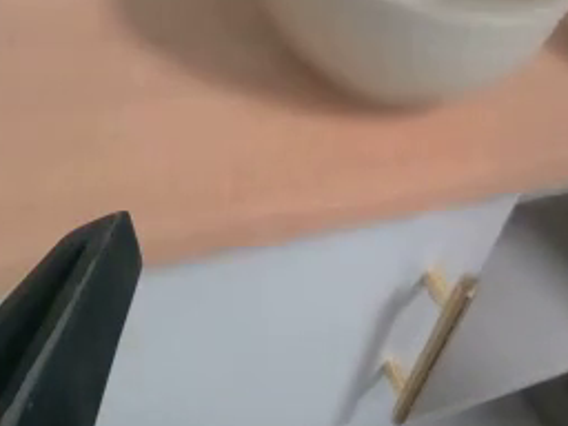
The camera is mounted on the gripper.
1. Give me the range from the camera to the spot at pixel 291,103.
I'd estimate 32.6 centimetres.
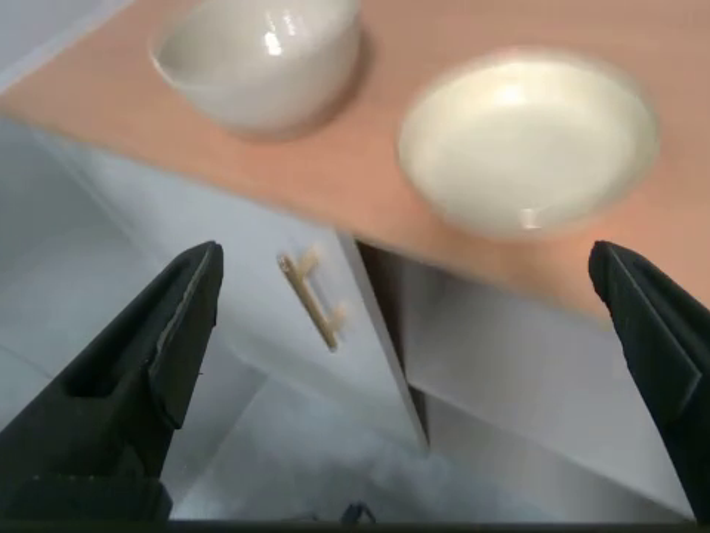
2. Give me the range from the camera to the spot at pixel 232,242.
I'd estimate 53.1 centimetres.
